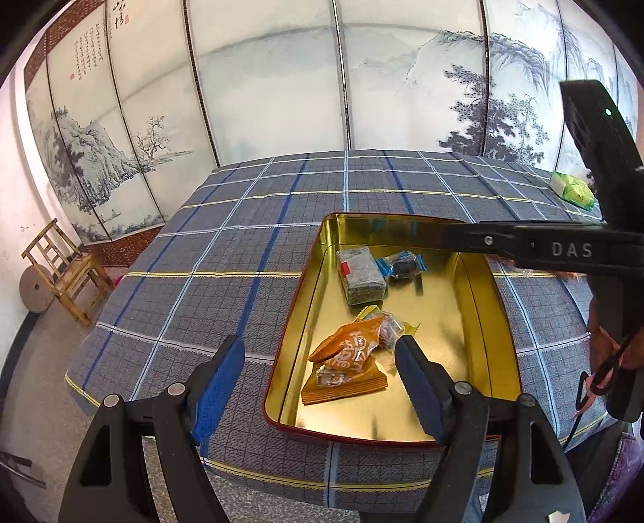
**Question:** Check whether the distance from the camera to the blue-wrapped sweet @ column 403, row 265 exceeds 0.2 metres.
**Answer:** yes

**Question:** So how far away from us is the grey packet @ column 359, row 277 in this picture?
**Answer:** roughly 0.24 metres

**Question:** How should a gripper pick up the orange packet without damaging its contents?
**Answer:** It should grasp the packet gently by its sealed edge and avoid squeezing the middle.

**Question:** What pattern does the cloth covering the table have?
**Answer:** A plaid pattern

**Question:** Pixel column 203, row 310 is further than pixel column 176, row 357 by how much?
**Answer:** roughly 0.05 metres

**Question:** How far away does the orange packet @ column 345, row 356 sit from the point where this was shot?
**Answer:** roughly 0.17 metres

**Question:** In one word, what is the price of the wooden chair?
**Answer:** Unknown

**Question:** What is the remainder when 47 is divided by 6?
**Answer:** The remainder is 5.

